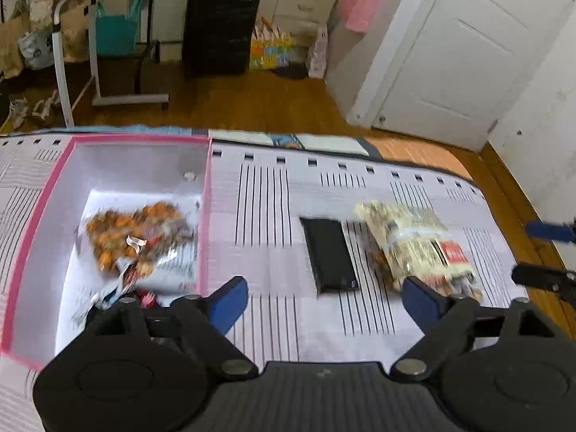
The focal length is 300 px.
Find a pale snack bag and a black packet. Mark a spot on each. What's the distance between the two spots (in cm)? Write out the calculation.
Pale snack bag: pixel (417, 244), depth ≈ 35.4 cm
Black packet: pixel (331, 254), depth ≈ 38.1 cm
Gap in the image plane ≈ 10.7 cm
Depth gap = 38.1 - 35.4 = 2.7 cm
Total distance = √(gap in the image plane² + depth gap²) = √(10.7² + 2.7²) = 11.0 cm
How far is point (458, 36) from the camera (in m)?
1.063
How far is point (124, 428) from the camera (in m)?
0.034
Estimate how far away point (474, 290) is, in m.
0.399
